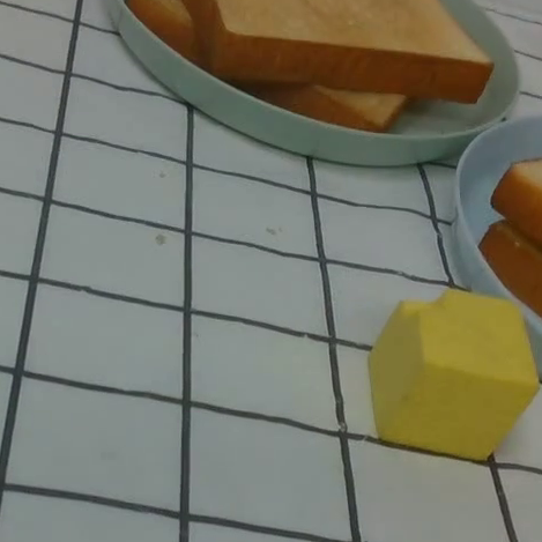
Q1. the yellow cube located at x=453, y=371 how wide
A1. Close to 0.053 m.

